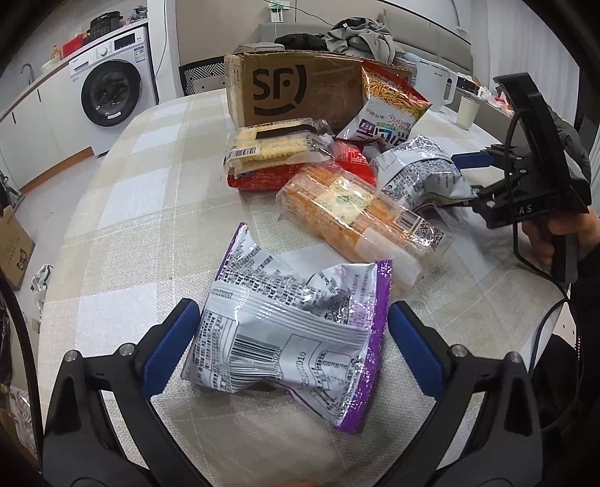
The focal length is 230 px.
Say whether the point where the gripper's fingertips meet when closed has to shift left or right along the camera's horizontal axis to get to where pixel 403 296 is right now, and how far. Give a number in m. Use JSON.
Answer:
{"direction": "right", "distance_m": 0.076}

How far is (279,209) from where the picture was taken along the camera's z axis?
0.640ft

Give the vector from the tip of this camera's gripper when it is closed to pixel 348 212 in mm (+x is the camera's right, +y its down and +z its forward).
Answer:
(37, -51, 25)

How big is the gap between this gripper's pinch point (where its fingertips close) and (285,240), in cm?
5.6

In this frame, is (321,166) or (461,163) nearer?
(321,166)

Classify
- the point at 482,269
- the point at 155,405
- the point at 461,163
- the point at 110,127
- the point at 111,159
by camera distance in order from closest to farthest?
the point at 155,405, the point at 482,269, the point at 461,163, the point at 111,159, the point at 110,127

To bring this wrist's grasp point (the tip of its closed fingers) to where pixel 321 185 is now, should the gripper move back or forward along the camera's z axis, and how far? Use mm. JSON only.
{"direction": "forward", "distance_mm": 41}

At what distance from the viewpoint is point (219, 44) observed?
5.193ft

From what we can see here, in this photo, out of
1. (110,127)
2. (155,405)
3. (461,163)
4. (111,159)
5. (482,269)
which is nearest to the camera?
(155,405)

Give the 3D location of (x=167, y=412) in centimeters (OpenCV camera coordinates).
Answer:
(-7.2, 10.0, 8.6)

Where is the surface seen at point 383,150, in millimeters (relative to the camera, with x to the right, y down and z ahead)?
(94, -90, 219)

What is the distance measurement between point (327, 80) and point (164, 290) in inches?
9.75

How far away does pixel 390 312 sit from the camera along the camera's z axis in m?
0.103

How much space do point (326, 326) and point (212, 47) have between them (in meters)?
2.538

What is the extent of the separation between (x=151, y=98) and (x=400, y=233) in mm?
1971

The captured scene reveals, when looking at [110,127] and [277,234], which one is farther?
[110,127]

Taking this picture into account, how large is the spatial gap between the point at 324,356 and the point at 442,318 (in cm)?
9.3

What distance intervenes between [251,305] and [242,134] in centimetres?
17.3

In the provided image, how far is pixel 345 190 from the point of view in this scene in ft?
0.538

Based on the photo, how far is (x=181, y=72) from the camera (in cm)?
164.7

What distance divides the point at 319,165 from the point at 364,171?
0.152 feet

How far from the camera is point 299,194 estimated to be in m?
0.175

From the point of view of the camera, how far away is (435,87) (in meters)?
0.747

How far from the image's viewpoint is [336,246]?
0.163 meters

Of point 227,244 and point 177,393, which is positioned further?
point 227,244

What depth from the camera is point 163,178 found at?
0.755ft

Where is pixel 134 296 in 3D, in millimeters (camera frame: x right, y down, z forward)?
(-116, 44, 135)
